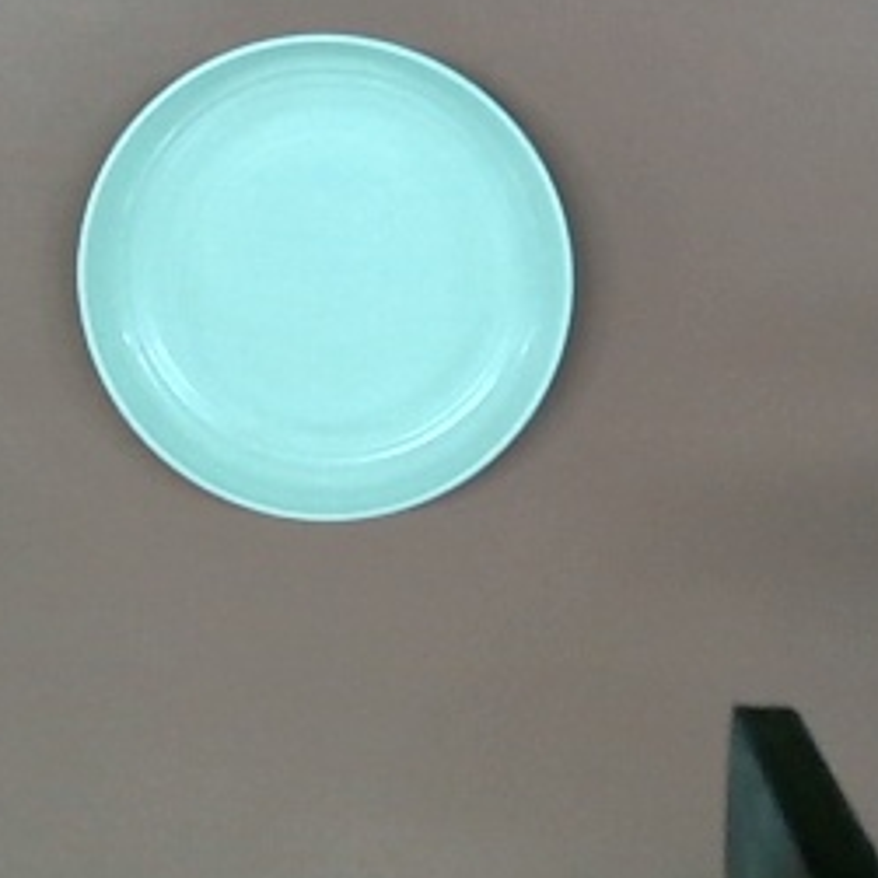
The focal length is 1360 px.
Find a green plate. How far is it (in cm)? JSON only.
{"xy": [323, 278], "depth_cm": 56.1}
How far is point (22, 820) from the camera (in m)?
0.612
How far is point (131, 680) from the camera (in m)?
0.599
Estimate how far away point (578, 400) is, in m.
0.570
